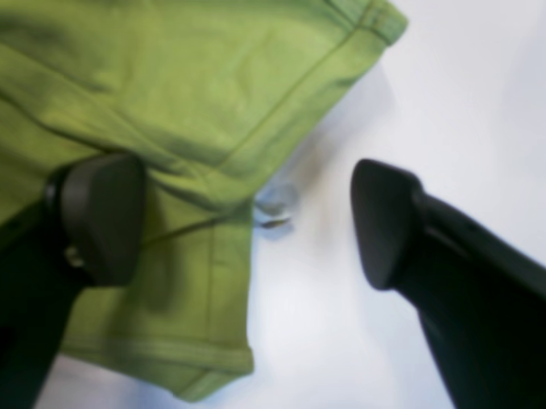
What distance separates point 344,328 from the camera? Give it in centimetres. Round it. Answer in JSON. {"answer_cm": 16}
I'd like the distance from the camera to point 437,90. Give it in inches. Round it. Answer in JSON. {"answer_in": 6}
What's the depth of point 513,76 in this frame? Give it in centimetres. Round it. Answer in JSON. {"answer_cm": 16}
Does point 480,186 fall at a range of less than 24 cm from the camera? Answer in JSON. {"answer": true}
